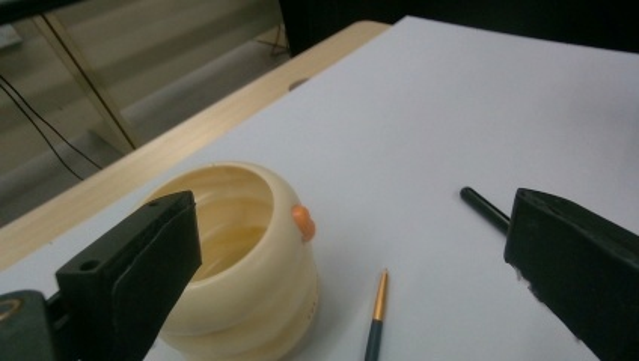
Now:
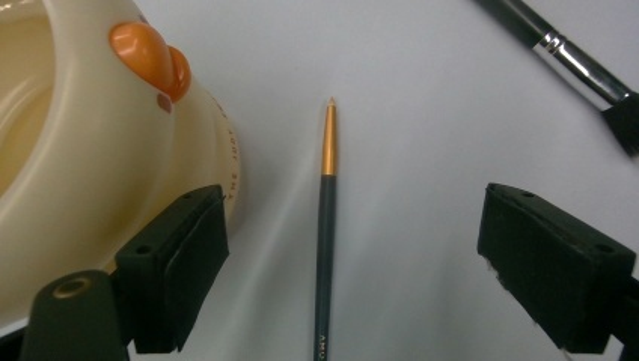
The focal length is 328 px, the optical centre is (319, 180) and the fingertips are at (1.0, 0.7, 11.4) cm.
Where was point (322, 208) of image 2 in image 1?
[370, 344]
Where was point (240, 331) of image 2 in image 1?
out of view
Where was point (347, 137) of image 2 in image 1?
[393, 295]
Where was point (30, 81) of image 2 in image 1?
[222, 225]
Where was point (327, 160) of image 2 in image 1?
[378, 308]
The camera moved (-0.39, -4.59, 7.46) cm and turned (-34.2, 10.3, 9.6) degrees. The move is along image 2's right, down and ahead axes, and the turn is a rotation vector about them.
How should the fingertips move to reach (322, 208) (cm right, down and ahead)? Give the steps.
In image 1: (370, 344)
Lens distortion: small
Without the rotation = (370, 344) rotated by (34.2, -10.3, -9.6) degrees = (315, 131)
Disparity in y = 131 − 208 = -77 px
Pixels from centre = 131 − 180 = -49 px
Depth = (focal length × move down − pixels from centre × move ahead) / disparity = (328 × (-4.59) − (-49) × 7.46) / (-77) = (-1505.52 − (-365.54)) / (-77) = -1139.98 / (-77) = 14.8 cm
Right of the camera = (x − centre x) × depth / focal length = (322 − 319) × 14.8 / 328 = 0.1 cm
Down from the camera = (y − centre y) × depth / focal length = (208 − 180) × 14.8 / 328 = 1.3 cm
Offset = (right, down, depth) − fingertips = (0.1, 1.3, 14.8) − (1.0, 0.7, 11.4) = (-0.9, 0.6, 3.4) cm
Would closing now pinch that exact spot? no
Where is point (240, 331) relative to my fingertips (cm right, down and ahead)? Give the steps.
In image 1: out of view, so can't triangulate
Estimated depth ≈ 14.9 cm
Right of the camera = (x − centre x) × depth / focal length = (240 − 319) × 14.9 / 328 = -3.6 cm
Down from the camera = (y − centre y) × depth / focal length = (331 − 180) × 14.9 / 328 = 6.9 cm
Offset = (right, down, depth) − fingertips = (-3.6, 6.9, 14.9) − (1.0, 0.7, 11.4) = (-4.6, 6.2, 3.5) cm
Would closing now pinch that exact spot? no
